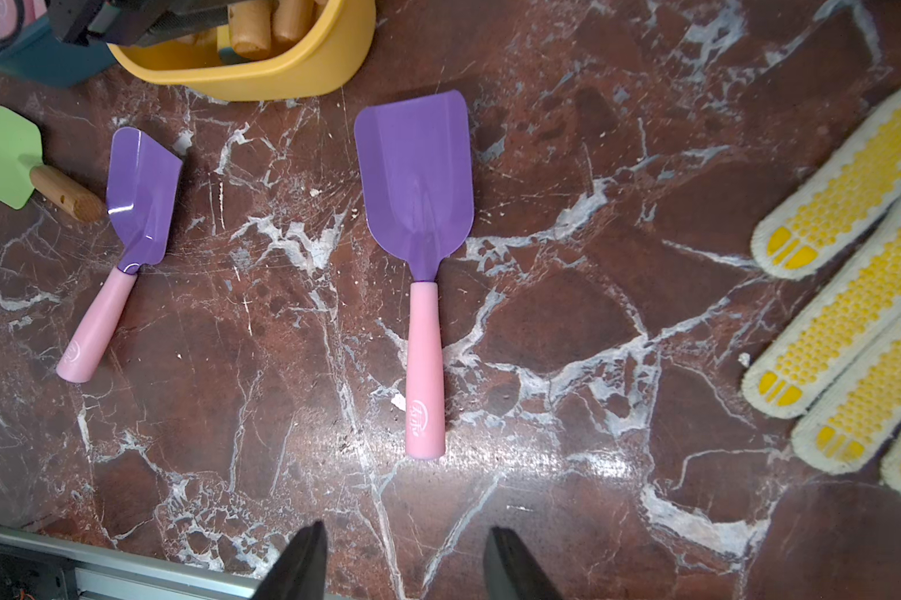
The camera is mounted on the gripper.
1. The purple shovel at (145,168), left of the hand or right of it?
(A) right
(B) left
B
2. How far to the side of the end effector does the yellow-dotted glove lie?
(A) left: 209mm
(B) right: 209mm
B
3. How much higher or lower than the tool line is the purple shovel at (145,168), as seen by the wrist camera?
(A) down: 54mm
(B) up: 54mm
B
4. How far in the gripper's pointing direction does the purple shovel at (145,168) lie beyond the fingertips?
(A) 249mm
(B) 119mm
A
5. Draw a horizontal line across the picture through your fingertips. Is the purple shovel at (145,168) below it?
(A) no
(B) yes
A
